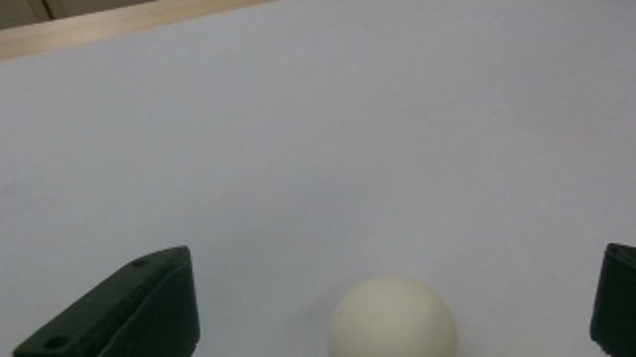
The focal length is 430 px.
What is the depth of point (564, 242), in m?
0.20
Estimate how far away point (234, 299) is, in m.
0.16
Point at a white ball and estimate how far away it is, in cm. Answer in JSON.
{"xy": [393, 338], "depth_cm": 11.6}
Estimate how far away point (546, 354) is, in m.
0.16
